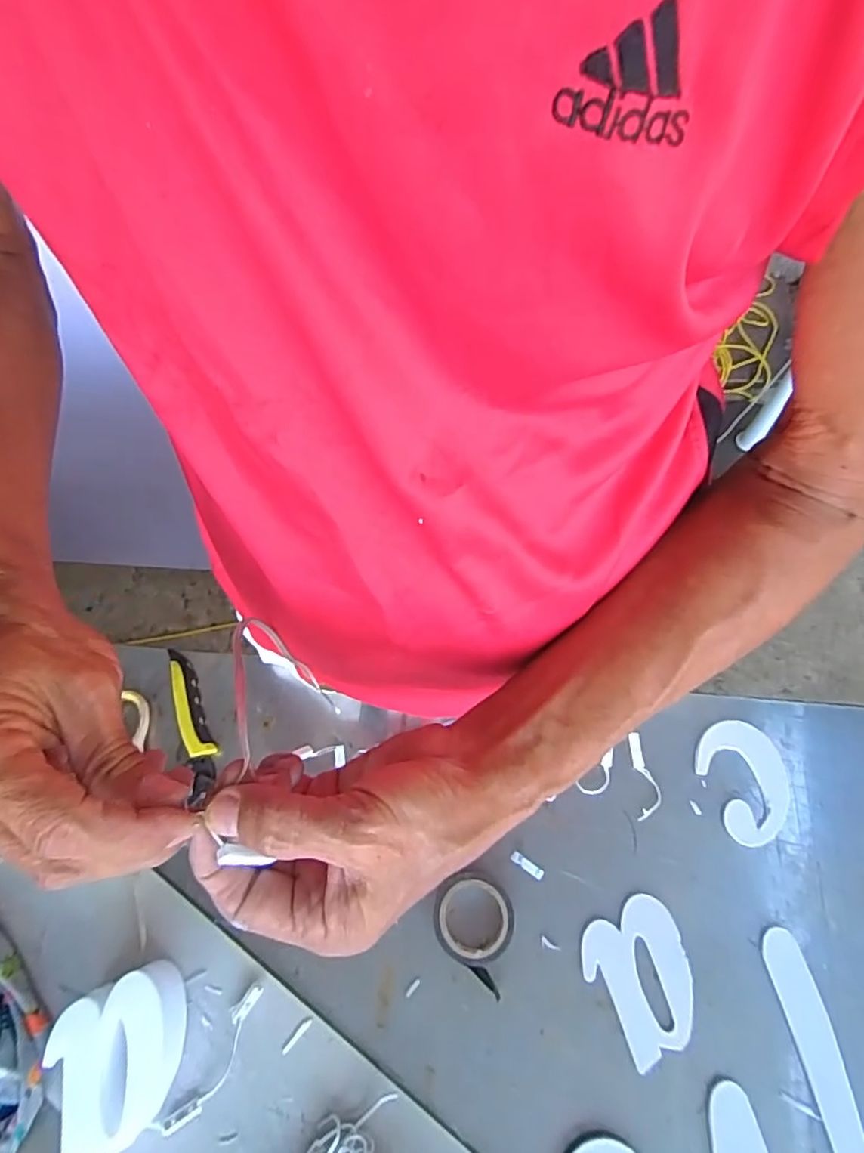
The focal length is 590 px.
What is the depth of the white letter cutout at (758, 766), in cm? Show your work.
Opposite edges: (713, 724), (774, 840)
Physical span ≈ 10.1 cm
Apparent span = √((774 - 713)² + (840 - 724)²) = 131 px
Depth = focal length · physical span / apparent span = 590 · 10.1 / 131 = 45.5 cm
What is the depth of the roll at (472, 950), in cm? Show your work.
Opposite edges: (484, 877), (484, 986)
Physical span ≈ 7.8 cm
Apparent span = 986 - 877 = 109 px
Depth = focal length · physical span / apparent span = 590 · 7.8 / 109 = 42.2 cm
